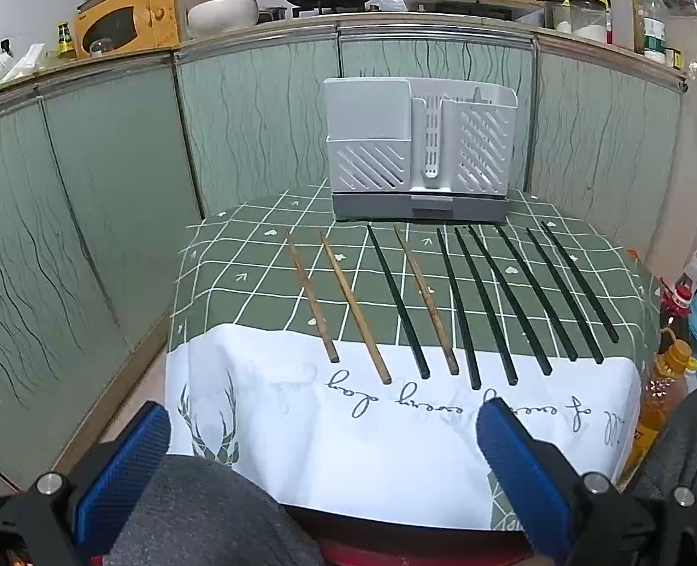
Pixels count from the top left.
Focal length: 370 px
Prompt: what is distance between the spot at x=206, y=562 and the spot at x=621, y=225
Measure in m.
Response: 1.083

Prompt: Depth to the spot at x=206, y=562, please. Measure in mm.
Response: 133

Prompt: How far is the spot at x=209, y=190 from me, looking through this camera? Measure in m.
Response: 1.010

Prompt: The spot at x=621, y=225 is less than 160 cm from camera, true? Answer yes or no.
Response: yes

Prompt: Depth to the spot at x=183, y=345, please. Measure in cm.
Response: 36.3

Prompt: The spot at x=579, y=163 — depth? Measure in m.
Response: 0.743

